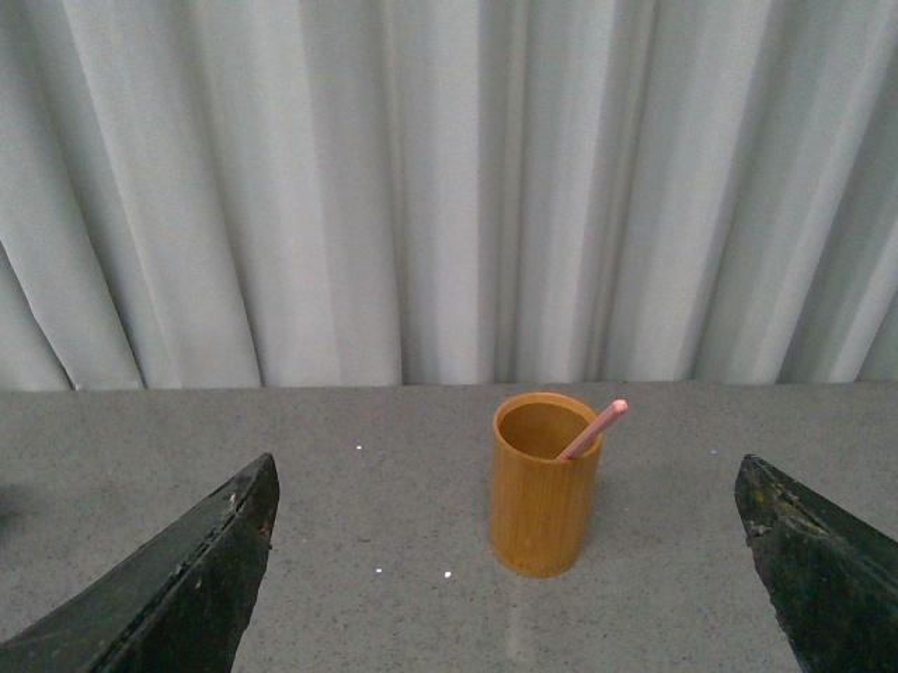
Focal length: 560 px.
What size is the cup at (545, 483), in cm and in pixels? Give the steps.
Physical size ≈ 14.7 cm
Edge pixels: (543, 577), (548, 393)
Apparent size = √((548 - 543)² + (577 - 393)²) = 184 px
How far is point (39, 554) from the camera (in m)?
0.470
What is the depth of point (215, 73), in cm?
52.3
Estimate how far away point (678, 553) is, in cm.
46.9
